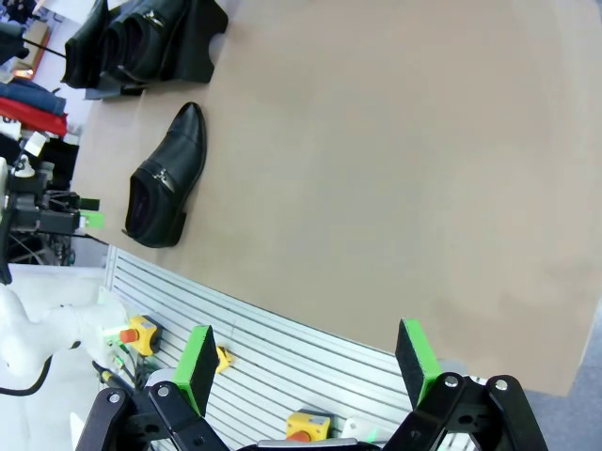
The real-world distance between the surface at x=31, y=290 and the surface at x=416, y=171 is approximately 197.2 centimetres.
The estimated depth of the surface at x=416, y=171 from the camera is 42.4 centimetres.
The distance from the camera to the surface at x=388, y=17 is 45.1 centimetres.
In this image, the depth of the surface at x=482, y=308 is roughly 37.4 centimetres.
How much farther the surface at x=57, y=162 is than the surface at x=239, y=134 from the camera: 94.2 centimetres.
